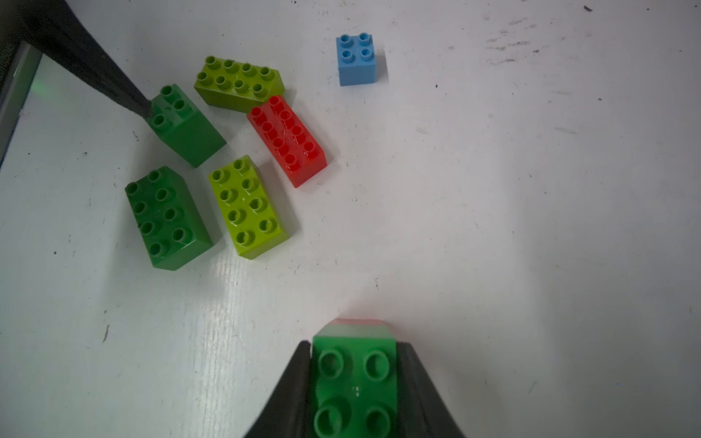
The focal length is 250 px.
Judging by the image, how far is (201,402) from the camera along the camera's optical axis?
15.2 centimetres

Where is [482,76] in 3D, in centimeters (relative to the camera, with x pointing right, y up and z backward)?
(11.2, 11.5, -21.4)

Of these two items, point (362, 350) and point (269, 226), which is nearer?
point (362, 350)

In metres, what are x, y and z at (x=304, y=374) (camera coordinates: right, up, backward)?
(-0.016, -0.047, -0.079)

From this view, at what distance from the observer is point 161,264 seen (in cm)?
15.9

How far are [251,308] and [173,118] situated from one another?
0.129m

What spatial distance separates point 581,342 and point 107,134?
38.2cm

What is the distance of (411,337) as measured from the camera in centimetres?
15.8

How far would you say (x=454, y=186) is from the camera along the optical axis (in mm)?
186

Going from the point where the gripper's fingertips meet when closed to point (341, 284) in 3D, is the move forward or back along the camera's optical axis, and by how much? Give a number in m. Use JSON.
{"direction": "forward", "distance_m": 0.073}

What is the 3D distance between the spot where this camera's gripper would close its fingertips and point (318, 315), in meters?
0.073

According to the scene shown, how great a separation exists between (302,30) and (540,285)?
0.279m

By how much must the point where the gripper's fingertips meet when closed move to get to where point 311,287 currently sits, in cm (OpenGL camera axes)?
(-2.9, 0.6, -7.3)

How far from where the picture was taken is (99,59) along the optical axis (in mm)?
117

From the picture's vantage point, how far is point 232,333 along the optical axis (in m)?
0.162

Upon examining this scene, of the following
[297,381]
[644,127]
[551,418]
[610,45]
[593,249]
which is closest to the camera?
[297,381]

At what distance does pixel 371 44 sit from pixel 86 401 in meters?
0.303

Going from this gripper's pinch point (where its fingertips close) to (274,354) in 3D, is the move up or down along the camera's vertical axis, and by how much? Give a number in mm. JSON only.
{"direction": "down", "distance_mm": 31}

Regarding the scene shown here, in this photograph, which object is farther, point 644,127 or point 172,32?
point 172,32

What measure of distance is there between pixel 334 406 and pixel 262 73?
209mm

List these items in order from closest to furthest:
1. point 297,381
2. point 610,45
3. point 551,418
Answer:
point 297,381 → point 551,418 → point 610,45

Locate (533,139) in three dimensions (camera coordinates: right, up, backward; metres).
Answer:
(0.143, 0.058, -0.195)

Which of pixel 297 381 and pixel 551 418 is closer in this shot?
pixel 297 381

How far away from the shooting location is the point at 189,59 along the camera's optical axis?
22.7cm

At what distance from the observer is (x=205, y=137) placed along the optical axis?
7.17 inches

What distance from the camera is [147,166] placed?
19.7 cm

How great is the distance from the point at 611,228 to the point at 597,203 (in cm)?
1.9
